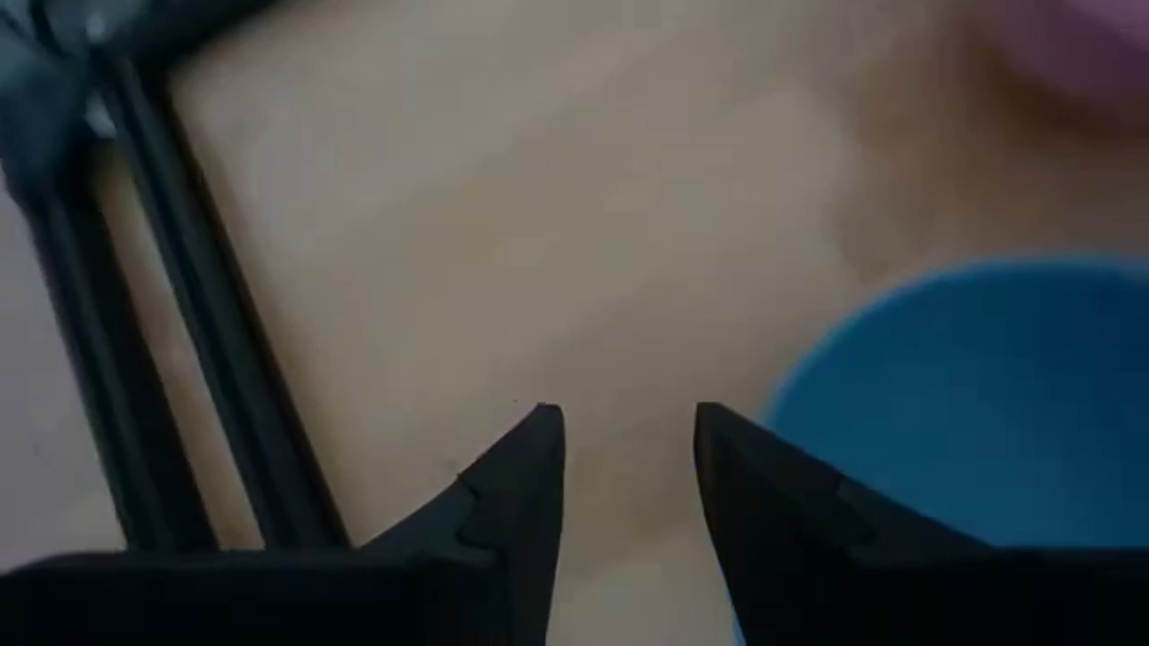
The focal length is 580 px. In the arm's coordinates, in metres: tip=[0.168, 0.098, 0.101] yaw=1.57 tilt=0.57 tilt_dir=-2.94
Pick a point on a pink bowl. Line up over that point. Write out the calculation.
Pink bowl: at (1070, 42)
Spot straight below the gripper: (646, 440)
Gap right in the picture: about 0.157 m
Gap up in the picture: about 0.139 m
Picture right, in the arm's axes = (cos(yaw), sin(yaw)) = (cos(1.57), sin(1.57)) = (0.001, 1.000)
Picture up, in the arm's axes = (-sin(yaw), cos(yaw)) = (-1.000, 0.001)
Move = gap right * picture right + gap up * picture up = 0.157 * (0.001, 1.000) + 0.139 * (-1.000, 0.001) = (-0.139, 0.157) m
New position = tip + move = (0.168, 0.098) + (-0.139, 0.157) = (0.029, 0.255) m
Length of the move = sqrt((-0.139)^2 + 0.157^2) = 0.210 m
Lined up before moving (within 0.02 m)? 0.210 >= 0.02, so no
